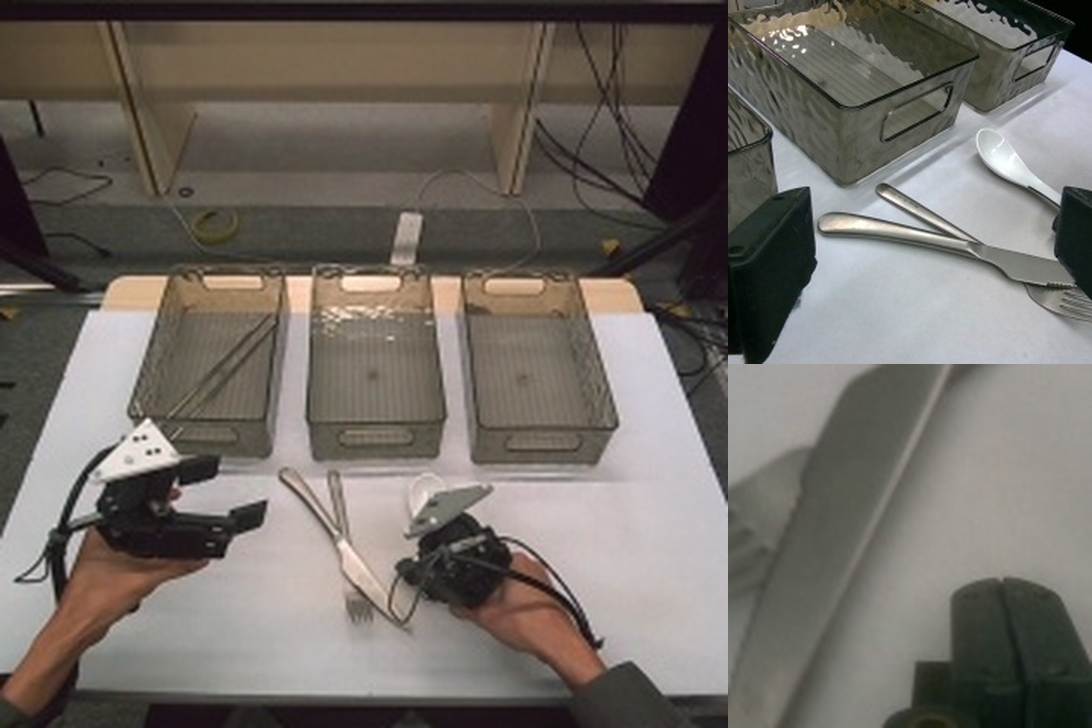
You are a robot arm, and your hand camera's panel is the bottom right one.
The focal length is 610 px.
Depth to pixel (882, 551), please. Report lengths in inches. 4.8 inches
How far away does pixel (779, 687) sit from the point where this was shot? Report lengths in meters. 0.112 meters
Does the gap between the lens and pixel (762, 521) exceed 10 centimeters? yes
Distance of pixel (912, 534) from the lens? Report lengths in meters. 0.124 meters
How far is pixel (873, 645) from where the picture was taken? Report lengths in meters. 0.115 meters
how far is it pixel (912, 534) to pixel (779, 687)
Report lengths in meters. 0.039 meters
